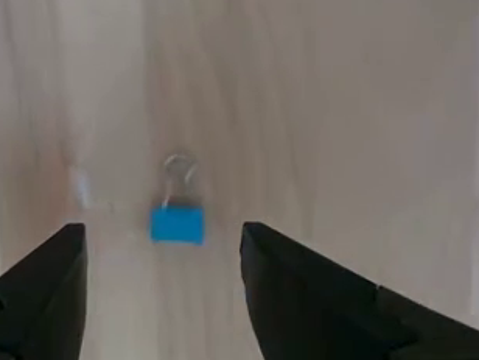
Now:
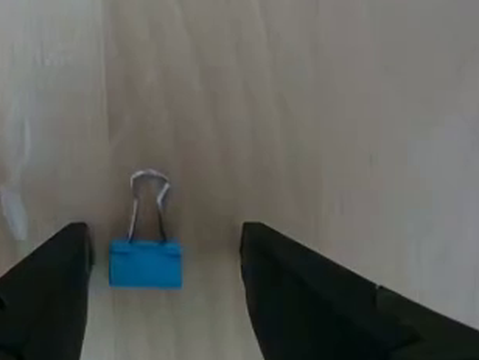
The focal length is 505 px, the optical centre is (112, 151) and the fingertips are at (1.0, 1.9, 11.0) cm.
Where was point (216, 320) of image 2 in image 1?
[231, 268]
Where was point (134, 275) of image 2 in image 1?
[169, 233]
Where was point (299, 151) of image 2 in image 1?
[295, 140]
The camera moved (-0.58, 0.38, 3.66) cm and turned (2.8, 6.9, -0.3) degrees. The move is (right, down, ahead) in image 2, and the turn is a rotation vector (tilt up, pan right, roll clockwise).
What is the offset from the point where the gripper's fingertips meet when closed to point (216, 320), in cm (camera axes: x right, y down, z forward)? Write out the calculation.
Match in image 1: (231, 268)
Lens distortion: small
With the camera's turn undone = (231, 268) rotated by (-2.8, -6.9, 0.3) degrees = (169, 292)
Shift in x = 169 - 216 = -47 px
Pixels from centre = 169 - 112 = 57 px
Depth = (focal length * move right - pixels from centre * move ahead) / shift = (505 * (-0.58) - 57 * 3.66) / (-47) = (-292.9 - 208.62) / (-47) = -501.52 / (-47) = 10.7 cm
Right of the camera = (x - centre x) * depth / focal length = (216 - 112) * 10.7 / 505 = 2.2 cm
Down from the camera = (y - centre y) * depth / focal length = (320 - 151) * 10.7 / 505 = 3.6 cm
From the fingertips = (right, down, depth) - fingertips = (2.2, 3.6, 10.7) - (1.0, 1.9, 11.0) = (1.2, 1.7, -0.3) cm
Is that point where the fingertips would close? maybe
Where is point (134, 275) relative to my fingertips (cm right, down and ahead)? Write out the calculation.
Match in image 1: (169, 233)
Lens distortion: small
With the camera's turn undone = (169, 233) rotated by (-2.8, -6.9, 0.3) degrees = (108, 258)
Shift in x = 108 - 134 = -26 px
Pixels from centre = 108 - 112 = -4 px
Depth = (focal length * move right - pixels from centre * move ahead) / shift = (505 * (-0.58) - (-4) * 3.66) / (-26) = (-292.9 - (-14.64)) / (-26) = -278.26 / (-26) = 10.7 cm
Right of the camera = (x - centre x) * depth / focal length = (134 - 112) * 10.7 / 505 = 0.5 cm
Down from the camera = (y - centre y) * depth / focal length = (275 - 151) * 10.7 / 505 = 2.6 cm
From the fingertips = (right, down, depth) - fingertips = (0.5, 2.6, 10.7) - (1.0, 1.9, 11.0) = (-0.5, 0.7, -0.3) cm
Is that point where the fingertips would close? yes
